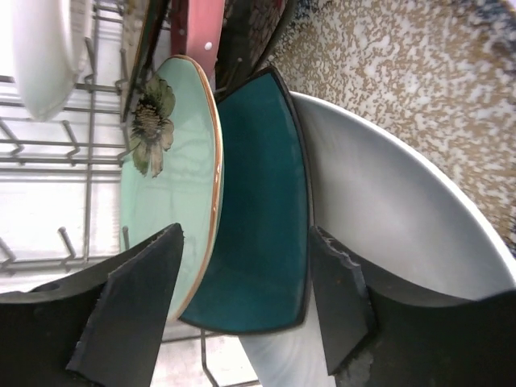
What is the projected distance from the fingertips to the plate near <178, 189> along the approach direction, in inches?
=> About 2.1 inches, forward only.
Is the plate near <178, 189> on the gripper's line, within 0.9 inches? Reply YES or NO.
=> NO
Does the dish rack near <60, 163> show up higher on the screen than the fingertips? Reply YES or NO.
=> YES.
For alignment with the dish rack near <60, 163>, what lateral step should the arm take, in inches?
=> For the dish rack: 8.1 inches left.
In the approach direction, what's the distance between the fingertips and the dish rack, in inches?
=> Around 6.1 inches to go.
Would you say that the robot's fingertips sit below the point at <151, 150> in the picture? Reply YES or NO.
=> YES.
